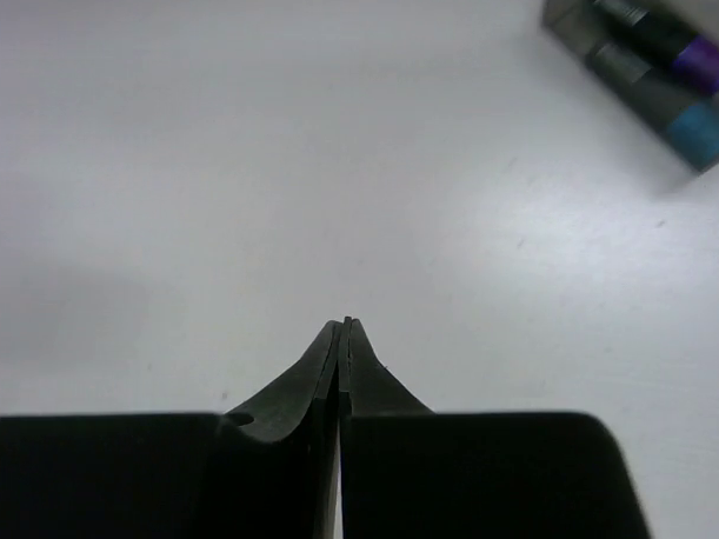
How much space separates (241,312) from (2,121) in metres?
0.330

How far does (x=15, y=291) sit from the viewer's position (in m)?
0.412

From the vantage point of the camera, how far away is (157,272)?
381 mm

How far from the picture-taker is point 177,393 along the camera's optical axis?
359mm

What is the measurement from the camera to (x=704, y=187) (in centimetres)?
29.7

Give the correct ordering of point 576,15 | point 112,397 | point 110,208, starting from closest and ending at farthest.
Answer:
1. point 576,15
2. point 112,397
3. point 110,208

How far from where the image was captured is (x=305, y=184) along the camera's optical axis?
0.363 m

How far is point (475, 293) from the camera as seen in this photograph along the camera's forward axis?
0.319 m

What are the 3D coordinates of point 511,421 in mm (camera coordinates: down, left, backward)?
(11, -11, -33)

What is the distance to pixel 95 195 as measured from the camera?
0.409 meters

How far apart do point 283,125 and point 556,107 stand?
8.17 inches

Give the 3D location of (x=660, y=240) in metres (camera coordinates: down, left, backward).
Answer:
(-0.019, -0.195, -0.298)

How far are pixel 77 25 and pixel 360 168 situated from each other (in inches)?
13.30

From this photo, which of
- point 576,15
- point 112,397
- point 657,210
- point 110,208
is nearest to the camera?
point 657,210

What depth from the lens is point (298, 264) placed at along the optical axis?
1.159ft

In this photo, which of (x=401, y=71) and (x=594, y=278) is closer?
(x=594, y=278)

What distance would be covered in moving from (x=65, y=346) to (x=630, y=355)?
1.414 ft

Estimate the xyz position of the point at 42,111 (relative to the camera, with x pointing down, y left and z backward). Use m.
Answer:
(-0.152, 0.304, -0.443)

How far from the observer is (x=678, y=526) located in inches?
10.63

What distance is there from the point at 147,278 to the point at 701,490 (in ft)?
1.349

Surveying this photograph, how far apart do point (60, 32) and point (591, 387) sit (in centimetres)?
56.6

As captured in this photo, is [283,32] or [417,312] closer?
[417,312]

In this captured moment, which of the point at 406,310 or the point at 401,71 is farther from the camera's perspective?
the point at 401,71
